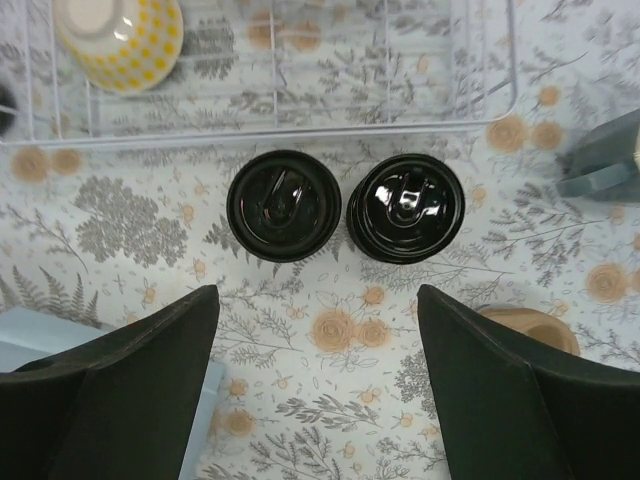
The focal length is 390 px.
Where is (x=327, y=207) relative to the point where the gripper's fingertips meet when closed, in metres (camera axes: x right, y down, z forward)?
(0.007, -0.047, 0.147)

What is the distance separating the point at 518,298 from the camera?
396mm

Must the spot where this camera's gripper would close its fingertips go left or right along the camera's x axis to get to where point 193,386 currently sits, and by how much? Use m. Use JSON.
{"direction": "left", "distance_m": 0.038}

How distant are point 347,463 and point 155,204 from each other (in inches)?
13.35

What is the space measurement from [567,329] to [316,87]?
0.324 meters

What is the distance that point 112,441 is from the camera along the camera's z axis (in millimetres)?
75

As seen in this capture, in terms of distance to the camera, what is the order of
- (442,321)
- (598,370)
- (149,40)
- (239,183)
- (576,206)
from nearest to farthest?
1. (598,370)
2. (442,321)
3. (239,183)
4. (149,40)
5. (576,206)

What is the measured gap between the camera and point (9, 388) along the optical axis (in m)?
0.051

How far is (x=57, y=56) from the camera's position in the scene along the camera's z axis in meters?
0.409

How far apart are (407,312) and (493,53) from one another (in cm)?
27.3

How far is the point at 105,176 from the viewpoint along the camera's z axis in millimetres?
411

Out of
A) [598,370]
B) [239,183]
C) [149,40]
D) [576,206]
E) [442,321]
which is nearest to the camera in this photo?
[598,370]

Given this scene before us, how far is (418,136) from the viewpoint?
1.292ft

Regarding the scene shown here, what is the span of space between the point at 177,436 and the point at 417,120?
1.189 ft

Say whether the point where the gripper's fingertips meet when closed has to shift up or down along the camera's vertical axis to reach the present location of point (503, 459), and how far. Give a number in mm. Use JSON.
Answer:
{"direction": "down", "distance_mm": 25}

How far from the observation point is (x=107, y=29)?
1.097 ft

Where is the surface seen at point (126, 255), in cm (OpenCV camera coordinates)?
(-20.5, 1.2, 41.4)

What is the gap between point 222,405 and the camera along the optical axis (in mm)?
416

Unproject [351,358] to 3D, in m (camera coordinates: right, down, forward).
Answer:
(0.032, 0.118, 0.407)

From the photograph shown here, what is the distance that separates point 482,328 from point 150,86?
0.394 m

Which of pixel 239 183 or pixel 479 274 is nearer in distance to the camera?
pixel 239 183

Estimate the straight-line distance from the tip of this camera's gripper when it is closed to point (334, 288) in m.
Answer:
0.257

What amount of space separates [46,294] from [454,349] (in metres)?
0.457

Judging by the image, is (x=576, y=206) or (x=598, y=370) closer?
(x=598, y=370)

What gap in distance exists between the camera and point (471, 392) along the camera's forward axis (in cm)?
9.6

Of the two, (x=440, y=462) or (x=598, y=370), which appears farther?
(x=440, y=462)

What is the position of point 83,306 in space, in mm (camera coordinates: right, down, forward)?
(-254, 67, 418)
